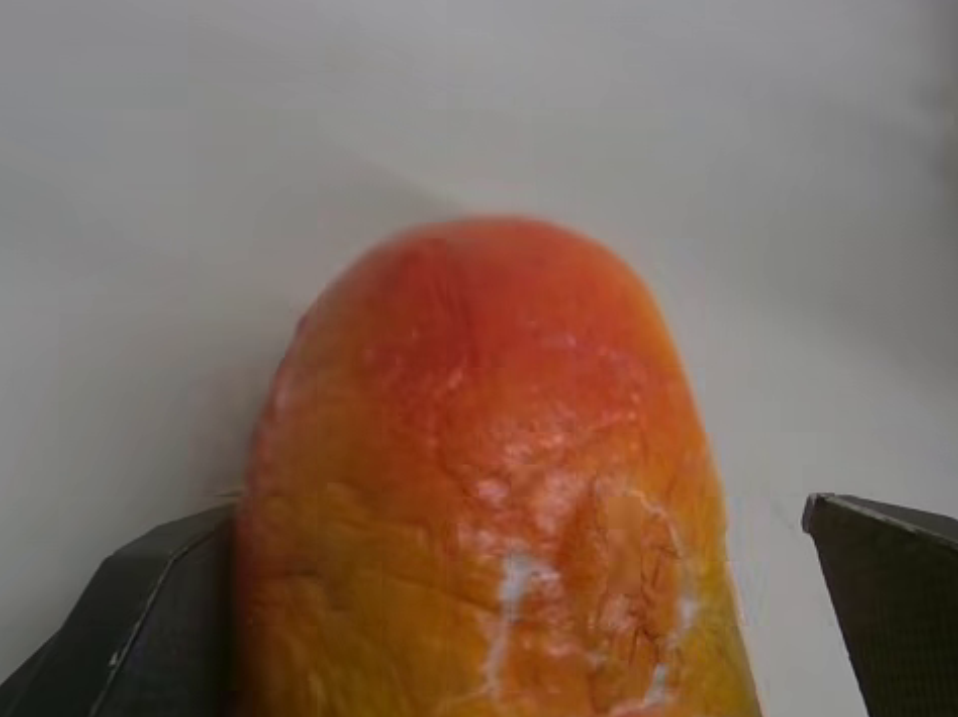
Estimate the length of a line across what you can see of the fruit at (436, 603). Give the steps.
Physical span ≈ 5.0 cm
Endpoints: (239, 623), (728, 574)
Span in the image = sqrt((728 - 239)^2 + (623 - 574)^2) = 491 px
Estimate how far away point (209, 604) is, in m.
0.079
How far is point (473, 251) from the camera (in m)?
0.084
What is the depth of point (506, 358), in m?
0.077
